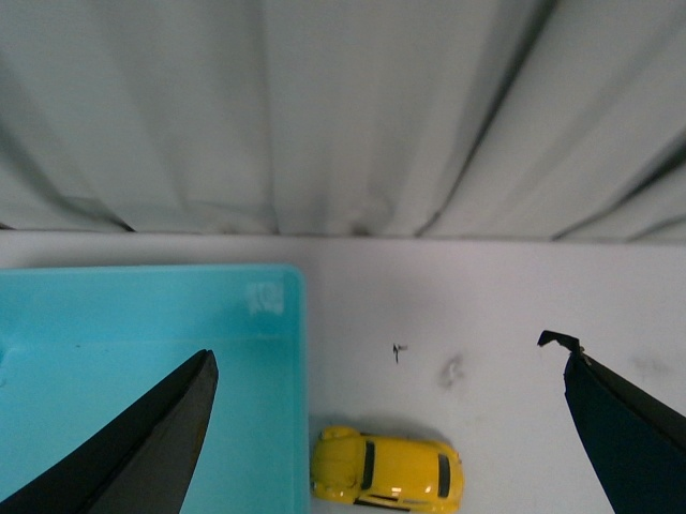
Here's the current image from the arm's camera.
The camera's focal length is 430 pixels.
Between the open turquoise box at (130, 344) and the toy at (389, 481), which is at greater depth?
the open turquoise box
Can you tell how far point (495, 53) is from the camera? [centimeters]
approximately 21.8 centimeters
Point (134, 138) and point (416, 183): which one is nearer to the camera?
point (134, 138)
Is the separation between point (448, 412) and the camera under 20 centimeters? Yes or no?
no
Judging from the image, how far is the toy at (389, 481) from the open turquoise box at (130, 344)? [centimeters]
approximately 22.0 centimeters
depth of point (637, 160)
[centimeters]
approximately 29.7 centimeters
depth from camera for point (49, 166)
[centimeters]
approximately 28.8 centimeters
Checking: how far is point (653, 233) from my camera right now? [centimeters]
approximately 42.3 centimeters
